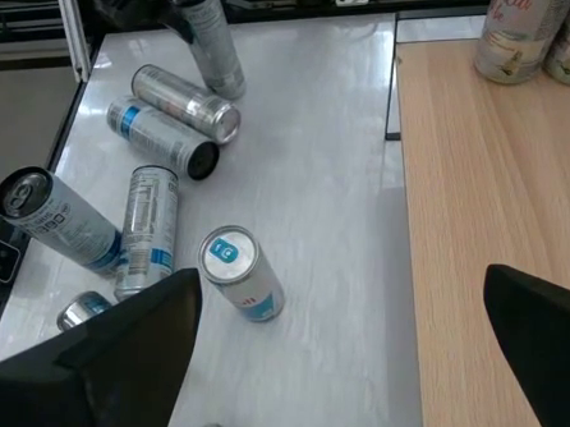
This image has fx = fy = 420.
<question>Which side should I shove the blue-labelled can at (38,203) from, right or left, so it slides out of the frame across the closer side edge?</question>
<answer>Right</answer>
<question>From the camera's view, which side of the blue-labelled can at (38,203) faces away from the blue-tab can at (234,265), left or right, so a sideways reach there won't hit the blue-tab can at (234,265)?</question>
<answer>Left</answer>
